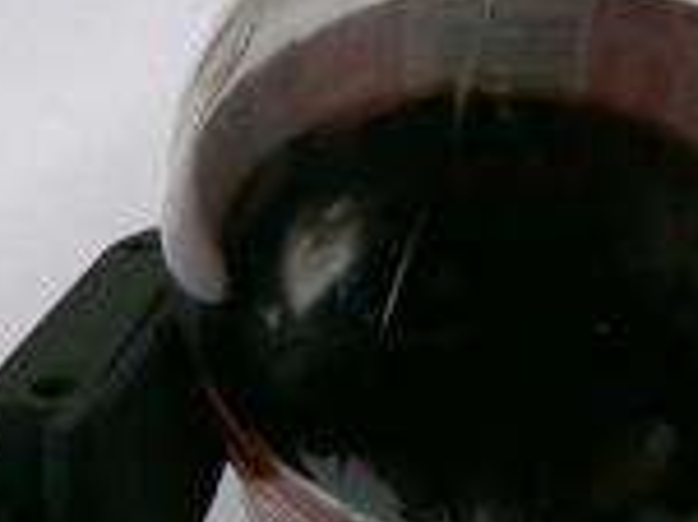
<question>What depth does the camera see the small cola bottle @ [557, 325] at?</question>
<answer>Looks like 6.9 cm.</answer>
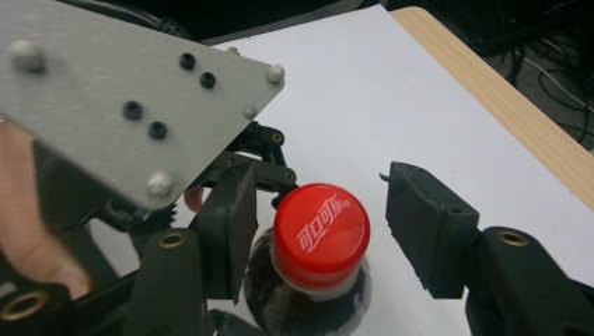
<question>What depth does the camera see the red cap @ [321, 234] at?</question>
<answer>Looks like 7.9 cm.</answer>
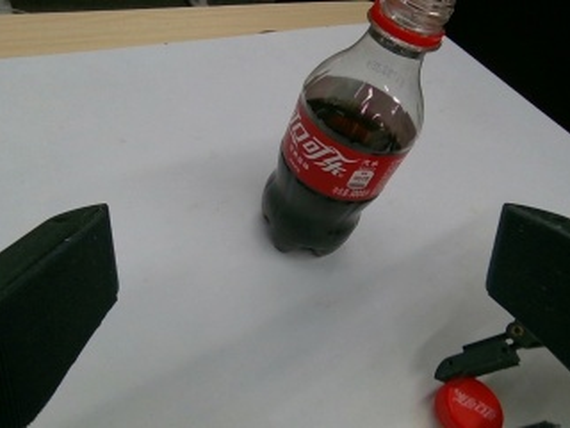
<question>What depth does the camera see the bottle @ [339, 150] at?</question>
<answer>Looks like 17.6 cm.</answer>
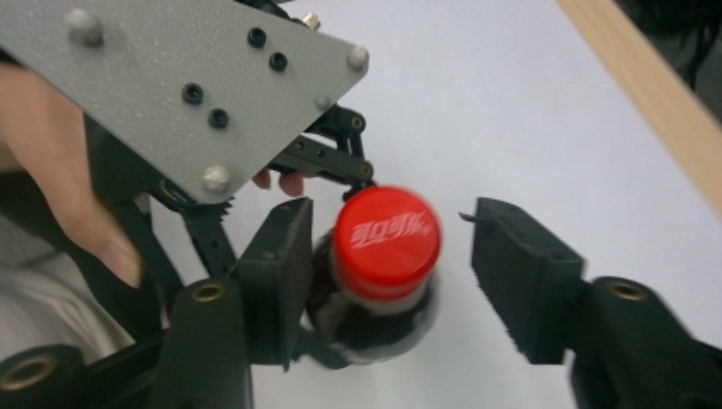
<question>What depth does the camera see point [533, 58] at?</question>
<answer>Looks like 40.8 cm.</answer>
